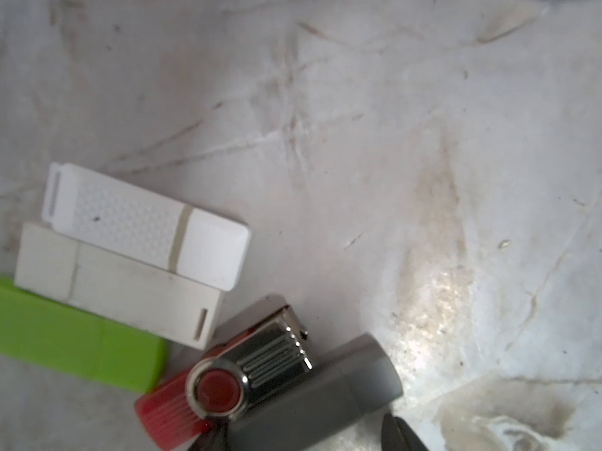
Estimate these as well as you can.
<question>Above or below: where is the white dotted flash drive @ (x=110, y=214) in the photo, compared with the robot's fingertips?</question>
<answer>The white dotted flash drive @ (x=110, y=214) appears above the robot's fingertips in the photo.</answer>
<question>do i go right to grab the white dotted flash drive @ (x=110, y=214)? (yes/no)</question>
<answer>no</answer>
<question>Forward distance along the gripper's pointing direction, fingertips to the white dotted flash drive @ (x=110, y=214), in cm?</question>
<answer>It's 0.8 centimeters.</answer>
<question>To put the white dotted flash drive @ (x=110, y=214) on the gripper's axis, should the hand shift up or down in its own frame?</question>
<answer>Move up.</answer>
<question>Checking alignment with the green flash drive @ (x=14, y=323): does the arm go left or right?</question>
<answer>The answer is left.</answer>
